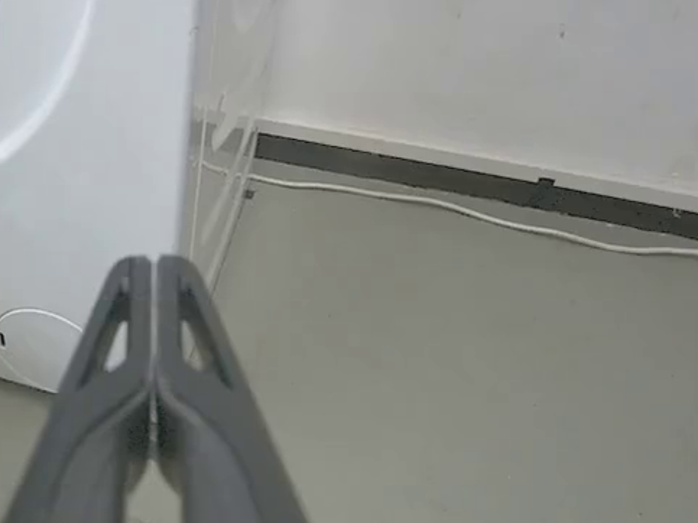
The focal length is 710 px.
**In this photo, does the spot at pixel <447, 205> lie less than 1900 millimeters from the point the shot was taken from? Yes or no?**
Yes.

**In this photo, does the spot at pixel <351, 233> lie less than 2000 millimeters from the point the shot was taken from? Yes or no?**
Yes.

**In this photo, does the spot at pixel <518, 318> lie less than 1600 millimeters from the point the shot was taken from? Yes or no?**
Yes.

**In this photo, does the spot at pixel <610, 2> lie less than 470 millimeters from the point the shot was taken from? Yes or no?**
No.

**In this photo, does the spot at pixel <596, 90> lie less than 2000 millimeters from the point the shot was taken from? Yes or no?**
Yes.

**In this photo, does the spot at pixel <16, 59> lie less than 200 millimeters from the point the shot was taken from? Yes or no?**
No.

